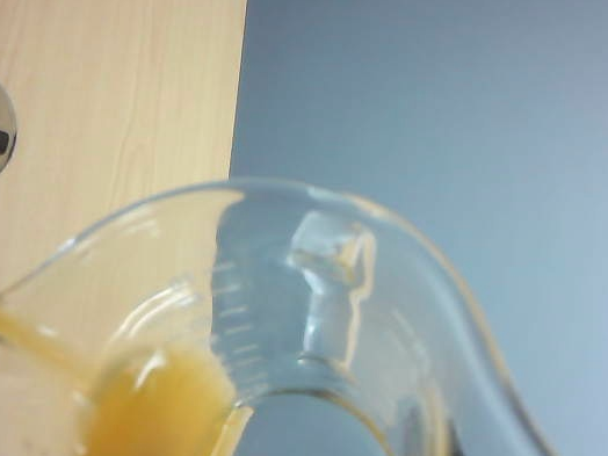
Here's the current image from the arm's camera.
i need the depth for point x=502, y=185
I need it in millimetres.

628 mm

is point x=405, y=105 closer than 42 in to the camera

yep

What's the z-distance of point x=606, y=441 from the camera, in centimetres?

57.1 cm

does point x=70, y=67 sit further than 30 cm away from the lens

yep

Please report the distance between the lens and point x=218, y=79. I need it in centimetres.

65.0 cm

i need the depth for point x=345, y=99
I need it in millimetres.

682 mm

